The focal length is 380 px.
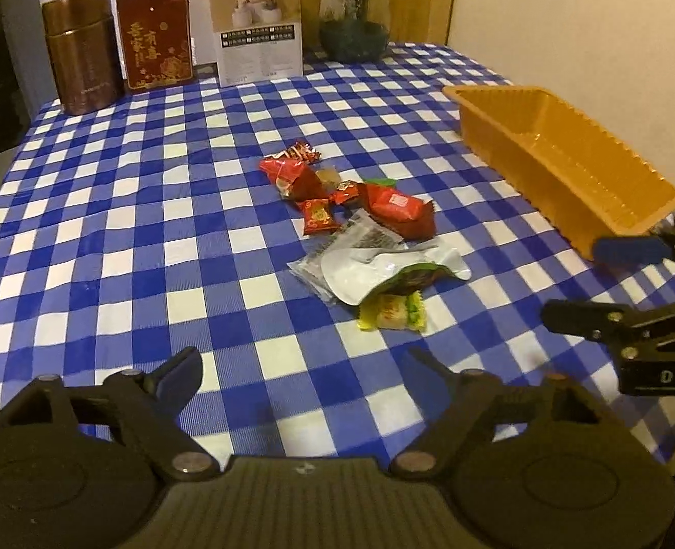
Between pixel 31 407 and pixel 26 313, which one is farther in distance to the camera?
pixel 26 313

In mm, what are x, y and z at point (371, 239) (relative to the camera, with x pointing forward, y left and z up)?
(291, -26, 27)

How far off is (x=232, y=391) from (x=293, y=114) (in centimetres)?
36.7

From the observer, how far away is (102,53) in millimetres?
415

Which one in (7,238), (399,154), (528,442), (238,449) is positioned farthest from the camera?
(399,154)

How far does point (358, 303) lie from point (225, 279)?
102mm

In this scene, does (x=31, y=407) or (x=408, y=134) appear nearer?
(x=31, y=407)

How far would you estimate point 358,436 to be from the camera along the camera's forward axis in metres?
0.207

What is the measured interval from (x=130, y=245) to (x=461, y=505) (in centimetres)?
31.3

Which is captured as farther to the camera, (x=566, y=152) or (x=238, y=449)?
(x=566, y=152)

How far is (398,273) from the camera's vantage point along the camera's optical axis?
0.255 meters

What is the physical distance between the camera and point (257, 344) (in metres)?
0.242

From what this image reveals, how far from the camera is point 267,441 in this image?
200mm

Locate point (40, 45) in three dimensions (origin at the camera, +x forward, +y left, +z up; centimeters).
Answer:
(55.9, 67.6, 53.2)

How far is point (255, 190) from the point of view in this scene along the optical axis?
1.148 ft

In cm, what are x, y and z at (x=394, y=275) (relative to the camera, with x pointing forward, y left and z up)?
(25.3, -3.8, -0.1)

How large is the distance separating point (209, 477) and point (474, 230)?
320mm

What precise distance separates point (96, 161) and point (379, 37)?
50.1cm

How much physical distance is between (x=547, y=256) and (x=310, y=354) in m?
0.235

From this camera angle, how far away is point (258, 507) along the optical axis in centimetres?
5.0

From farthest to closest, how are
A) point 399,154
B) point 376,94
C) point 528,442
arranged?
point 376,94 > point 399,154 > point 528,442

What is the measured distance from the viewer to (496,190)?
14.78 inches

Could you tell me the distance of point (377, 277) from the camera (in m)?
0.249
